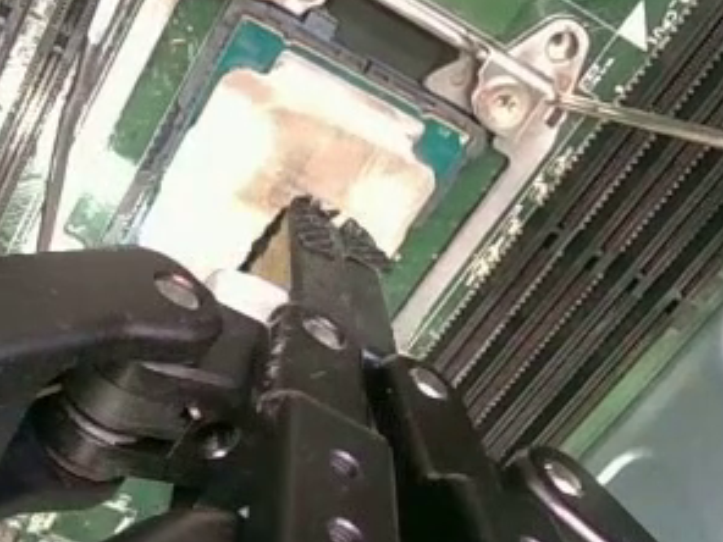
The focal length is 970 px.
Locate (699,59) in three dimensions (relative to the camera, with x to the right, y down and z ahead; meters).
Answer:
(0.058, -0.036, 0.177)

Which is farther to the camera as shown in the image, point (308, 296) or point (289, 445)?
point (308, 296)

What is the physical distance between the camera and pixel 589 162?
0.605 ft

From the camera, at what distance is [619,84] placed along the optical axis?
0.18m

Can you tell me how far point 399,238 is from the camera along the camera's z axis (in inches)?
7.01

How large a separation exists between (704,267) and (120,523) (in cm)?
13.5

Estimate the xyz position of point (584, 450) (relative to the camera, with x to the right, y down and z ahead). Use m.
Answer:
(0.048, 0.039, 0.217)

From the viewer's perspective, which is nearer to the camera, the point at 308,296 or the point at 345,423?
the point at 345,423

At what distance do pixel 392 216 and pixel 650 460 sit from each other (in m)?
0.08

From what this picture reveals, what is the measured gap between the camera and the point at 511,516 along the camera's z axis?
0.10m

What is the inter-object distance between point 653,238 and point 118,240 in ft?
0.33

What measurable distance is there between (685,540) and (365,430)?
0.363ft

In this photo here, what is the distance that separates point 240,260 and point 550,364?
7.0 centimetres

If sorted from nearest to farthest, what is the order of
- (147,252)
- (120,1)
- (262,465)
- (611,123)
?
(262,465), (147,252), (120,1), (611,123)

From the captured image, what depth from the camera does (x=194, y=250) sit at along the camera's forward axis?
17.4 cm

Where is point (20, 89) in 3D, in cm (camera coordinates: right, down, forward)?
(-5.8, -3.1, 16.2)

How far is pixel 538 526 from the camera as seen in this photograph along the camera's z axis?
10.3 cm

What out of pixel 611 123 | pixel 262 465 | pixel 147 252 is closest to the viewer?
pixel 262 465

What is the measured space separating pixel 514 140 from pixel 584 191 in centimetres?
1.8

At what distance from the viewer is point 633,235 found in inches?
7.57

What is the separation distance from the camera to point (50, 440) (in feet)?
0.34

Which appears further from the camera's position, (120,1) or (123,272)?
(120,1)

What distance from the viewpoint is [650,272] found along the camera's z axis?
0.20 metres
